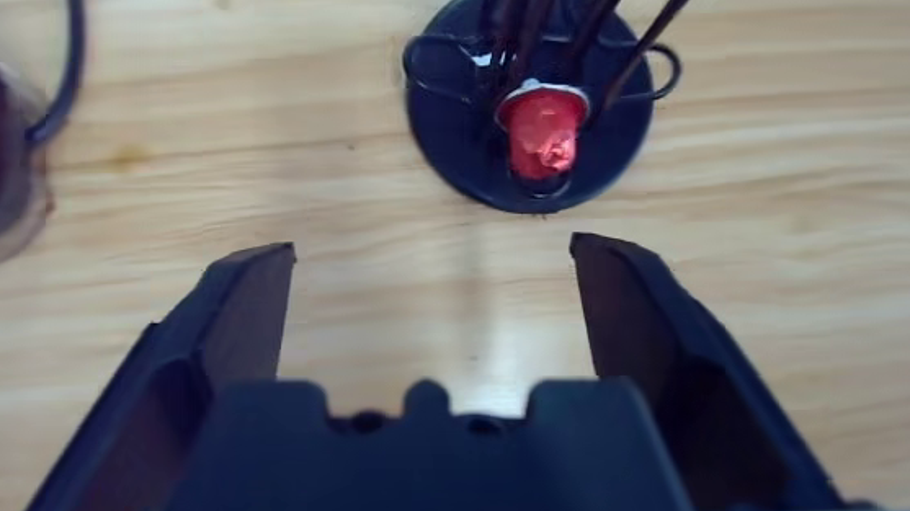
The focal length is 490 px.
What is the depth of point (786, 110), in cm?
23.0
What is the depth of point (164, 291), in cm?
21.3
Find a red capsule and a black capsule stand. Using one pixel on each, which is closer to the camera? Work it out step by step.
Red capsule: pixel (543, 136), depth ≈ 18.1 cm
Black capsule stand: pixel (453, 165), depth ≈ 21.7 cm
Compare the depths: 18.1 < 21.7
Answer: red capsule
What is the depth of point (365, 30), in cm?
23.2
